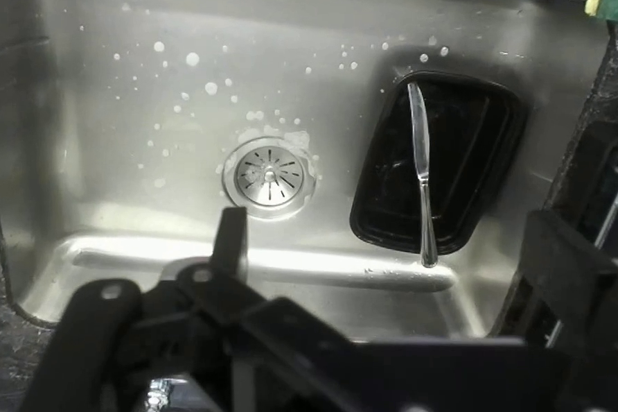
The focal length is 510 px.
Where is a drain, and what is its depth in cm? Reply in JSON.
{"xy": [269, 180], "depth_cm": 63.9}
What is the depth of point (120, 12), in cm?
54.1
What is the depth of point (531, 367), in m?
0.090
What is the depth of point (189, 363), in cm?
11.6
